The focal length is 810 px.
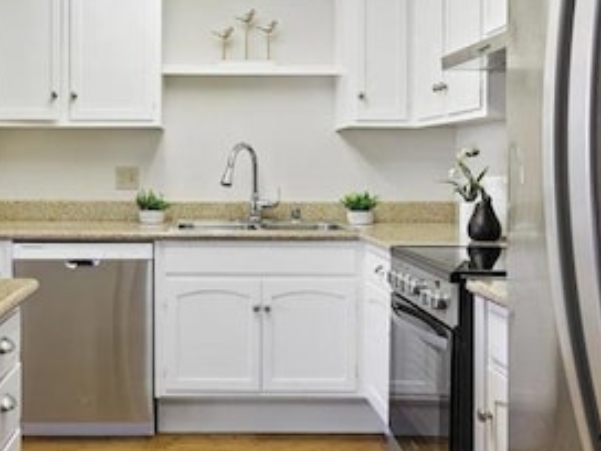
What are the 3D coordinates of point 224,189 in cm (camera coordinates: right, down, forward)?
(-40, -20, 425)

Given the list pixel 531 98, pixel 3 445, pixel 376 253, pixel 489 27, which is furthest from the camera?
pixel 376 253

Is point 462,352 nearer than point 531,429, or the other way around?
point 531,429

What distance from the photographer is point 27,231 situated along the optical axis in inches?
142

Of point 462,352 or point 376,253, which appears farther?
point 376,253

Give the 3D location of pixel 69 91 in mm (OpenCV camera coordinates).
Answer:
(-1100, -638, 3787)

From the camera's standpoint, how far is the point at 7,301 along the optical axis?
177 cm

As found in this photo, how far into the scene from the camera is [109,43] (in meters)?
3.79

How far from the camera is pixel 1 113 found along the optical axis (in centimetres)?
377

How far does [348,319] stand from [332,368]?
23 centimetres

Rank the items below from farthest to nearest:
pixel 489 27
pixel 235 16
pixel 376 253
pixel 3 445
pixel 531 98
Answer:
pixel 235 16
pixel 376 253
pixel 489 27
pixel 3 445
pixel 531 98

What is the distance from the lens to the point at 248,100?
421 centimetres

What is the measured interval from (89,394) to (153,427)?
0.32m

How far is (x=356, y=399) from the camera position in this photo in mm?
3757

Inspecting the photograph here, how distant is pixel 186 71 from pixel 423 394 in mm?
2124

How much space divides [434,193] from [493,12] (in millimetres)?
1579

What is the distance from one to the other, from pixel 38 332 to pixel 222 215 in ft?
3.69

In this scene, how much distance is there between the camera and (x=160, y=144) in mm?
4198

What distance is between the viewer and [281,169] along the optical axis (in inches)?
167

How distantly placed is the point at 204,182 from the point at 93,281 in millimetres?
913

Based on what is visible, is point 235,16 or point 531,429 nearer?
point 531,429

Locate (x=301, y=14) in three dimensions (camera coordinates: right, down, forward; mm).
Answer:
(4, -1111, 4192)

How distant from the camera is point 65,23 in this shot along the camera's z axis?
3.76 meters
